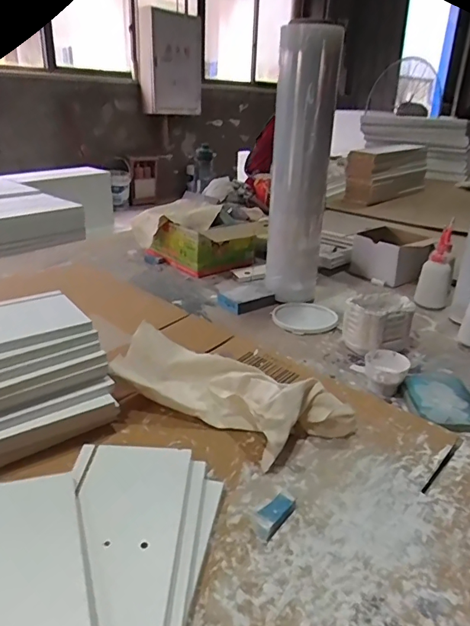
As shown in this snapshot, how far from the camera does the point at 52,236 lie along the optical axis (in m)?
1.897

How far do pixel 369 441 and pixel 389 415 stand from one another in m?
0.070

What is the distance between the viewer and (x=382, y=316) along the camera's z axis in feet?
2.553

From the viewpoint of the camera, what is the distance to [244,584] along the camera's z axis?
423 mm

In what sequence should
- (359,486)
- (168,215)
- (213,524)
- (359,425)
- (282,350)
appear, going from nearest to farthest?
(213,524) < (359,486) < (359,425) < (282,350) < (168,215)

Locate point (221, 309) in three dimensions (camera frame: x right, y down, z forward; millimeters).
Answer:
(-28, -8, 959)

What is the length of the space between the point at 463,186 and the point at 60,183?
210.0cm

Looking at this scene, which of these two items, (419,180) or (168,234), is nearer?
(168,234)

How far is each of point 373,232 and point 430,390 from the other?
1.743ft

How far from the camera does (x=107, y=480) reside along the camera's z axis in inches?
18.79

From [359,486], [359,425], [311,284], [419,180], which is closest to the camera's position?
[359,486]

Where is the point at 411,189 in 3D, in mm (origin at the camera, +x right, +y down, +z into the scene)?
(855, -602, 2306)

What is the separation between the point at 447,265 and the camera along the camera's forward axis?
1.005 metres

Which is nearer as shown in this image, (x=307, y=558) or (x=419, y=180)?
(x=307, y=558)

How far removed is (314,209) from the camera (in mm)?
906

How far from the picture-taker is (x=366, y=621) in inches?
15.60

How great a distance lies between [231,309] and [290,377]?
0.862ft

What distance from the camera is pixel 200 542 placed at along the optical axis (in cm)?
45.0

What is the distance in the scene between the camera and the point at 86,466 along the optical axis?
49.4 cm

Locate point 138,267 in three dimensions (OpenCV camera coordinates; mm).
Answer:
(-235, -112, 1154)

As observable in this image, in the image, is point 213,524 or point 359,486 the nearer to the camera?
point 213,524

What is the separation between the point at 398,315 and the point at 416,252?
1.243 feet

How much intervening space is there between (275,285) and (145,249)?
1.233 feet
